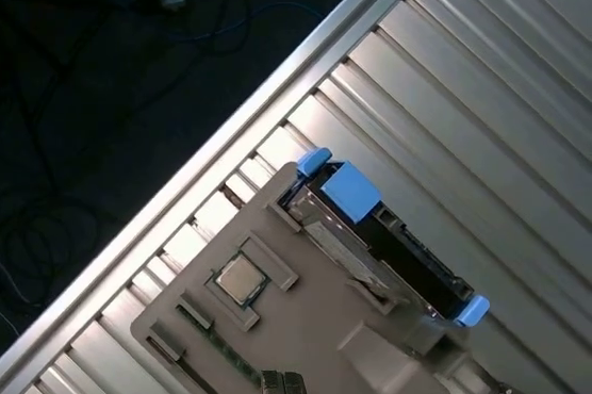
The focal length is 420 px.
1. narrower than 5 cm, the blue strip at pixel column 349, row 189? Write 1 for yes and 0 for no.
1
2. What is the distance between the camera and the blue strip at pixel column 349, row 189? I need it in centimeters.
Maybe 21 cm.
